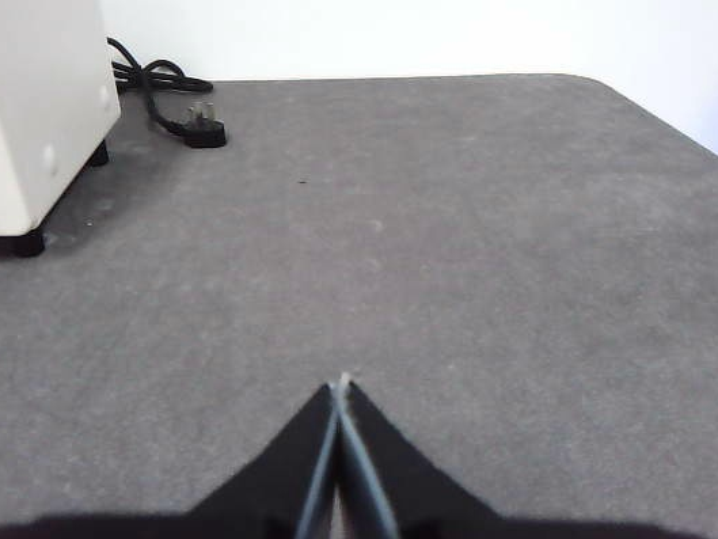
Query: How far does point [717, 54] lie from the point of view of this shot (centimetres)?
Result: 76.7
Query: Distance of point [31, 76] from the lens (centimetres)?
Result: 36.1
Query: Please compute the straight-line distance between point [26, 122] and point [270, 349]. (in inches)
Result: 7.7
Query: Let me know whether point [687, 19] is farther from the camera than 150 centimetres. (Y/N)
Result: N
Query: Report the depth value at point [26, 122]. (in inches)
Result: 13.9
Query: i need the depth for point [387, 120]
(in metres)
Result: 0.634
